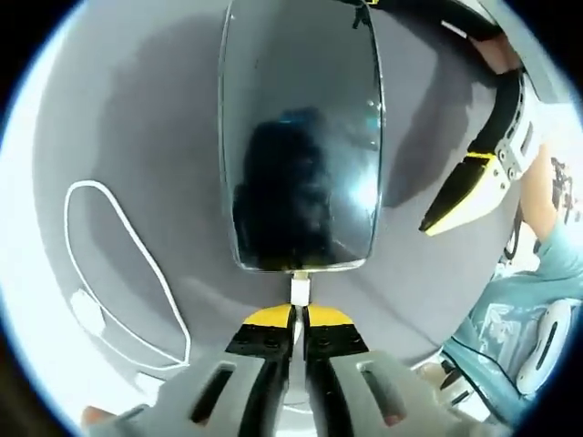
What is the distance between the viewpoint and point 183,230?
0.10 m

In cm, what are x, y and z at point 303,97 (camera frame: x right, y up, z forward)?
(0.4, 5.5, 7.5)

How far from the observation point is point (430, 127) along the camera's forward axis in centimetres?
8.6

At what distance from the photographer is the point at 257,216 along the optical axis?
0.09 meters

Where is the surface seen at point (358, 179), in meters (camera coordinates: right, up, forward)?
(0.031, 0.019, 0.089)

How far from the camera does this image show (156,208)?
3.64 inches

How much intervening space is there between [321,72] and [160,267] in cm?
15.0

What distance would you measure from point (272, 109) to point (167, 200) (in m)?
0.07

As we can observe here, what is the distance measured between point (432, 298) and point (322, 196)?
0.487 feet

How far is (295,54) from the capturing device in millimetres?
67

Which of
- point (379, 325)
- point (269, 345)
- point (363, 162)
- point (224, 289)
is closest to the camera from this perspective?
point (269, 345)

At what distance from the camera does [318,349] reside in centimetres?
6.1

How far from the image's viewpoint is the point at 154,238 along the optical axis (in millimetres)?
98

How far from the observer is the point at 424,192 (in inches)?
3.94

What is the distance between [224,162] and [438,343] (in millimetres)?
337

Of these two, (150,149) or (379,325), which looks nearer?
(150,149)

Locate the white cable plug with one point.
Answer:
(299,289)
